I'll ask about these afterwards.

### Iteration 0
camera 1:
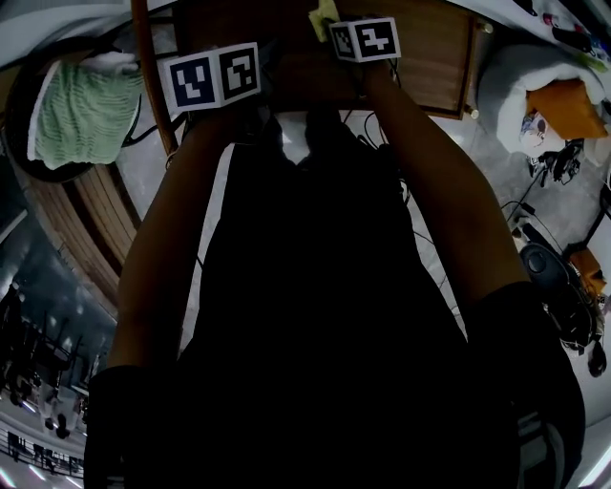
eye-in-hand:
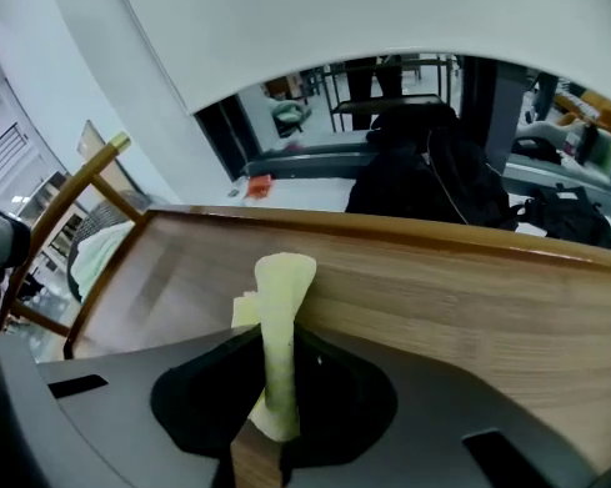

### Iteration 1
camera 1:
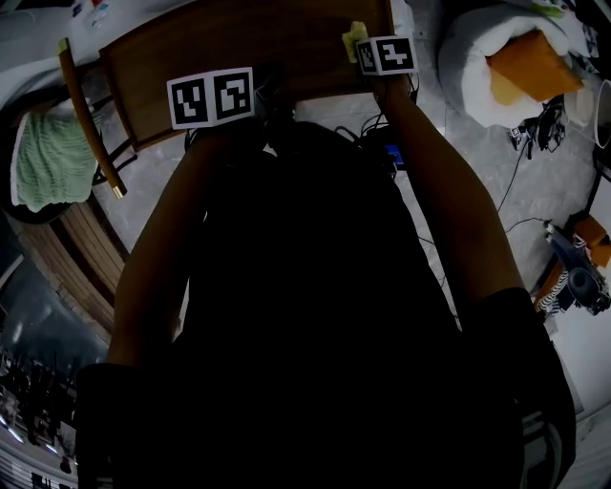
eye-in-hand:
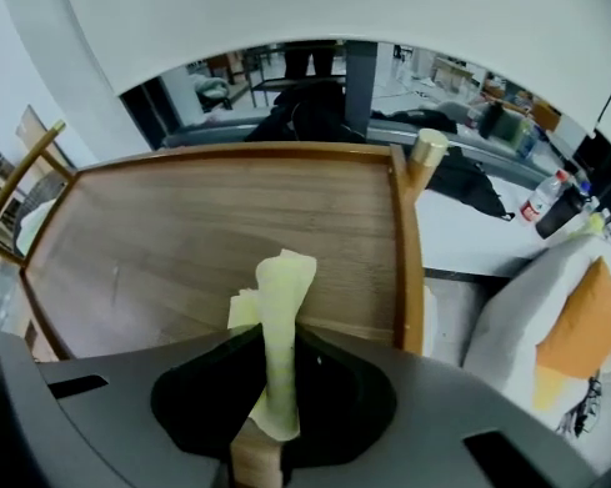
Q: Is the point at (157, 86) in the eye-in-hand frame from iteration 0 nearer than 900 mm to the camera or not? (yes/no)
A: Yes
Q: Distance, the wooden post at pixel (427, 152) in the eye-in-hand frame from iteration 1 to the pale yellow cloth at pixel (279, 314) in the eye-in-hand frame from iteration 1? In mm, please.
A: 157
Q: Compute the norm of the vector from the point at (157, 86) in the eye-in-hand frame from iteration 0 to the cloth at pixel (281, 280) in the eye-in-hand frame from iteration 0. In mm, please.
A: 754
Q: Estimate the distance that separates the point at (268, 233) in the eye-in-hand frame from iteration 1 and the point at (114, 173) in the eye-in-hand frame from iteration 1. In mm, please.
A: 343
